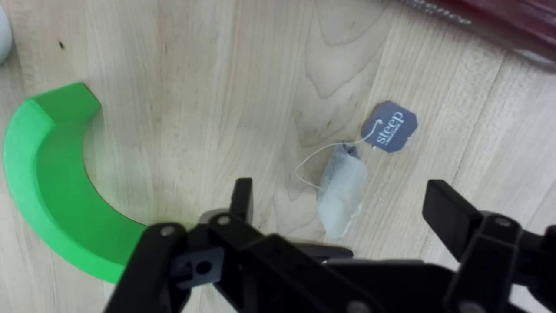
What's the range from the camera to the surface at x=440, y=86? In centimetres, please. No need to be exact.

Around 18 cm.

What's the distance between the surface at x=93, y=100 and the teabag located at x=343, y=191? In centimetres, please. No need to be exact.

Around 16 cm.

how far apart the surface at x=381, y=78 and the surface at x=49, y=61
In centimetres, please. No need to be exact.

Around 20 cm.

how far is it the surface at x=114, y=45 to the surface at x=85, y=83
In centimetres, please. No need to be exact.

Around 3 cm.

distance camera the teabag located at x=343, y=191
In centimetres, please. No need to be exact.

Around 18 cm.

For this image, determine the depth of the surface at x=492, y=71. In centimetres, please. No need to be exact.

Around 17 cm.

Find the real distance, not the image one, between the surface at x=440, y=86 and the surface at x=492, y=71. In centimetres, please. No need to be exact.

Around 3 cm.

